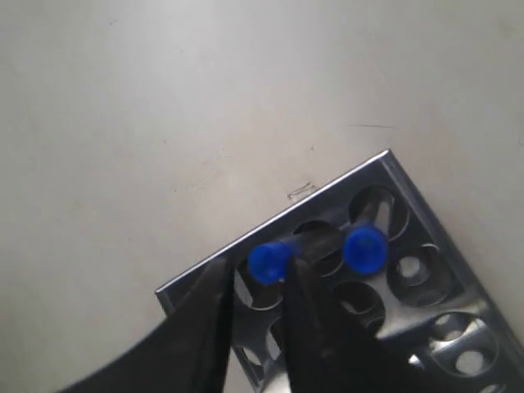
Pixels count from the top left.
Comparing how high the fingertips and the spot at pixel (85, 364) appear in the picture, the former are higher.
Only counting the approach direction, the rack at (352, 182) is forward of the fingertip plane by 1.5 in.
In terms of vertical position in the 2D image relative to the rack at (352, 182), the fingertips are further down.
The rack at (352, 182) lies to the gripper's right.
